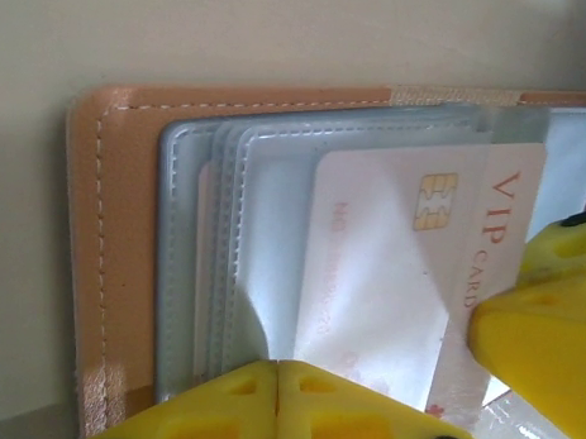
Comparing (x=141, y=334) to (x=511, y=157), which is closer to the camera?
(x=141, y=334)

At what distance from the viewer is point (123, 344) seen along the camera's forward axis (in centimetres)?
8.0

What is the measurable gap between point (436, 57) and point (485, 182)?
0.028 meters

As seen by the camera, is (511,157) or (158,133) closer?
(158,133)

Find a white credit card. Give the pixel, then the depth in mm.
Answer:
(396, 266), 100 mm

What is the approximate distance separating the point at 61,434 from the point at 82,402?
1.2cm

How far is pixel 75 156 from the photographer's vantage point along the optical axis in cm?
6.5

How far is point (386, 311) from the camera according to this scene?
0.340 feet

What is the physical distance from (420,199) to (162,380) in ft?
0.188

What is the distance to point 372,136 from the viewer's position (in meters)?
0.086

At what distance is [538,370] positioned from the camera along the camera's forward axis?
0.106m

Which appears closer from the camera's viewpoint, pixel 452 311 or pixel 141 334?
pixel 141 334

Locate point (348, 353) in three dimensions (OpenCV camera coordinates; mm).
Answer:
(11, 27, 103)

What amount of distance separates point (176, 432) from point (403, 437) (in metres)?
0.031

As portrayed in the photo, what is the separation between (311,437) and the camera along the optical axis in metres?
0.069

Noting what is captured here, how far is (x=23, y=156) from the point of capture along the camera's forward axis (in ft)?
0.215

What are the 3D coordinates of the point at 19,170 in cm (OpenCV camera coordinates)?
(-3.7, -0.7, 6.6)

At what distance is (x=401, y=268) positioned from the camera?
10.1 centimetres
